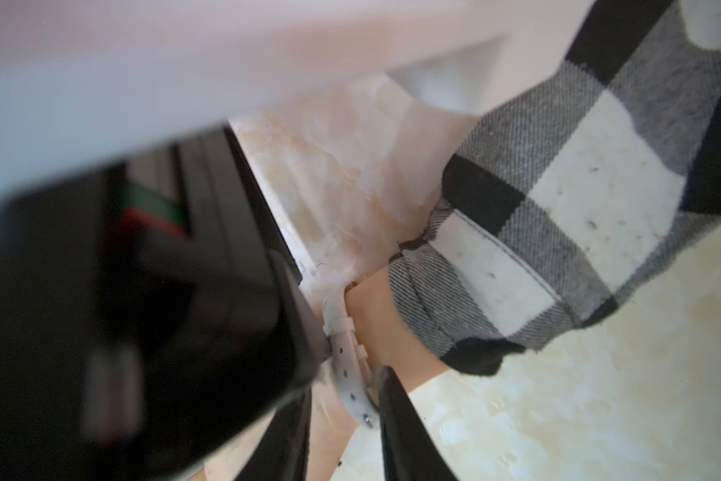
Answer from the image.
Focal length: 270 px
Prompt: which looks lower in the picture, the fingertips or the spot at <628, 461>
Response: the spot at <628, 461>

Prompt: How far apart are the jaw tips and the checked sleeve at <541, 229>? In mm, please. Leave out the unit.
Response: 81

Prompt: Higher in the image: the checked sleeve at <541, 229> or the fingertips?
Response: the checked sleeve at <541, 229>

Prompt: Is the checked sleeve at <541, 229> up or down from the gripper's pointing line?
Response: up

